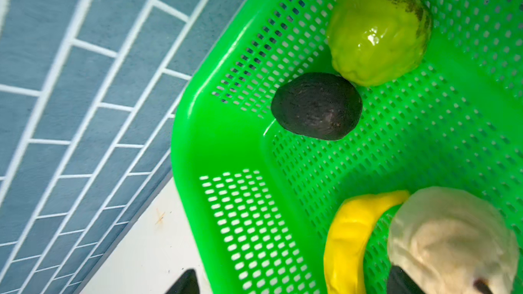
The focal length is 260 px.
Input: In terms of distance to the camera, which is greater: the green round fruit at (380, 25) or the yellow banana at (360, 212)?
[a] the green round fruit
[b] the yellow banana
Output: b
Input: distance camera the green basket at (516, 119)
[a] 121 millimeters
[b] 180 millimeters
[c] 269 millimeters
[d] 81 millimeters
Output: b
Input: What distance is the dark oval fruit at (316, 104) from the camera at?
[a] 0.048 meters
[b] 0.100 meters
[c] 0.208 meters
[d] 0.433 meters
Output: c
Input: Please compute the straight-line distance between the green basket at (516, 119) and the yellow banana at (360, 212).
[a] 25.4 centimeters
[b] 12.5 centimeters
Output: b
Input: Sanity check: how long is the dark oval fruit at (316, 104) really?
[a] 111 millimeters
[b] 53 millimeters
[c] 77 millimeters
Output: c
